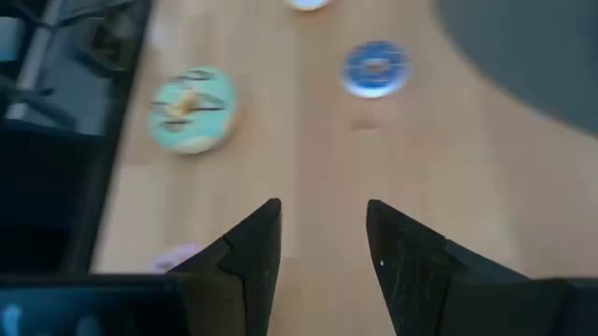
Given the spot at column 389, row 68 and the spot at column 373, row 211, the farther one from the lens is the spot at column 389, row 68.
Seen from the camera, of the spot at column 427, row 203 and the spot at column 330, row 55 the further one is the spot at column 330, row 55.
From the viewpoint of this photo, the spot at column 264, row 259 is 7.4 cm away.
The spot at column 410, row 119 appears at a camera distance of 22.7 cm.
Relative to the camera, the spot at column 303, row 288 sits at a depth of 20.4 cm.
